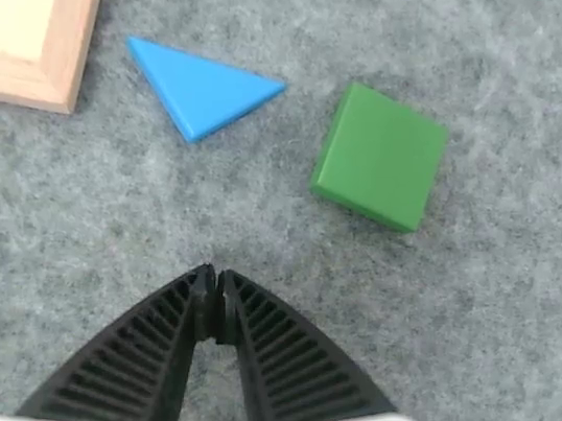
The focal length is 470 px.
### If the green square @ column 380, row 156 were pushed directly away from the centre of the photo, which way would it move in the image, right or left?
right

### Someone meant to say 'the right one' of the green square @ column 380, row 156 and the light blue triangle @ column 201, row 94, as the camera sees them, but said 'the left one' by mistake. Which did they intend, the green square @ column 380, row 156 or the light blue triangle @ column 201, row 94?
the green square

